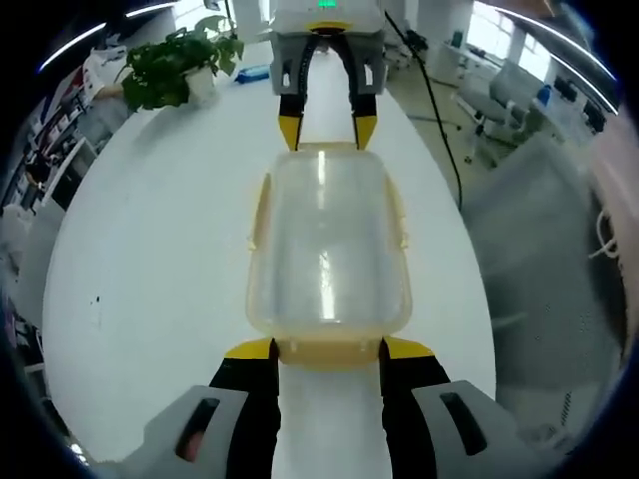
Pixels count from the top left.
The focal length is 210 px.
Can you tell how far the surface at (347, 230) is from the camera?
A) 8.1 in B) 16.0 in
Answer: A
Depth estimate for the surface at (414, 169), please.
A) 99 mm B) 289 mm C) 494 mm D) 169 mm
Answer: B
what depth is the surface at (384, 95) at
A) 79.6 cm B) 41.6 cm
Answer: B
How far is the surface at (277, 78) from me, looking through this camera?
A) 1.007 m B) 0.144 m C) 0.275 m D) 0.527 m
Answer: B
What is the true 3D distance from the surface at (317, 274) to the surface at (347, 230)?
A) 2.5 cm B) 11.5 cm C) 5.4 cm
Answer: C
